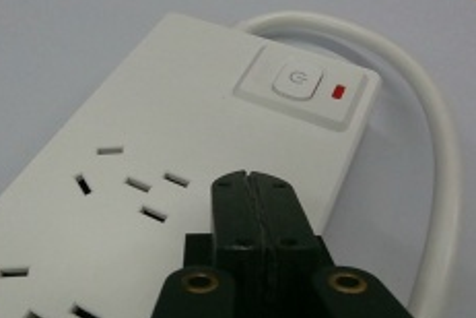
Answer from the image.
(1) Jaw opening for the power switch seen at <299, 75>? I need it in cm.
Solution: 1.2 centimetres
